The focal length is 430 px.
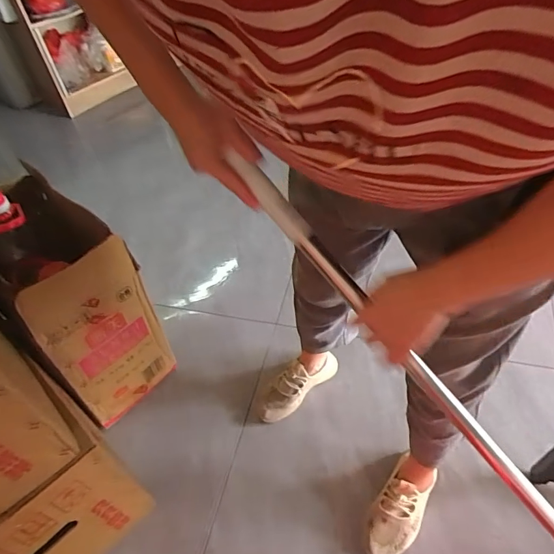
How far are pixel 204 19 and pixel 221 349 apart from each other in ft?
3.635

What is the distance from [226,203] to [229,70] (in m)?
1.932

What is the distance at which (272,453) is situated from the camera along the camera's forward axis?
996mm

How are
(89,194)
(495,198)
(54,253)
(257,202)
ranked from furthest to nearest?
1. (89,194)
2. (54,253)
3. (257,202)
4. (495,198)

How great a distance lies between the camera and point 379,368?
3.650ft

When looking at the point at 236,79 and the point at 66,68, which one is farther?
the point at 66,68

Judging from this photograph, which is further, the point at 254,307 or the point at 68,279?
the point at 254,307

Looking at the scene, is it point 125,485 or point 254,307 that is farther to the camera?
point 254,307

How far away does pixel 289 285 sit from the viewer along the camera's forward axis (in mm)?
1322

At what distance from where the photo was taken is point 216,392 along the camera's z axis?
47.05 inches

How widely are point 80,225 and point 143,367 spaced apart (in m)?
0.397

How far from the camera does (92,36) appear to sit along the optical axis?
2.168m

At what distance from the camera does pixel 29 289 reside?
0.754m

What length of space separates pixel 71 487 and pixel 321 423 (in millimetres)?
578

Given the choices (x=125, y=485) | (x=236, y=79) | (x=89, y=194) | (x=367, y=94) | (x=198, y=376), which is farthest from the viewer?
(x=89, y=194)

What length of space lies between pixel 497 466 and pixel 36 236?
1019 mm

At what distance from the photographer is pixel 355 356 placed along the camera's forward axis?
3.757ft

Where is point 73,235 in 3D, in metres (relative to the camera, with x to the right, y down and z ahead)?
(-0.511, -0.099, 1.095)

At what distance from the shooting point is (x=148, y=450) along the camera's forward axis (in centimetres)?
111.0

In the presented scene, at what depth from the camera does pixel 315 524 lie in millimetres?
886

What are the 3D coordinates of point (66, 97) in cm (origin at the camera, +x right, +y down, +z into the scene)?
(-99.4, -83.6, 212.6)

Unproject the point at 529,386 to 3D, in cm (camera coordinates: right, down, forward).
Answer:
(63.4, 27.7, 106.9)

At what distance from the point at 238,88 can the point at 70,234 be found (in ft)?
3.189
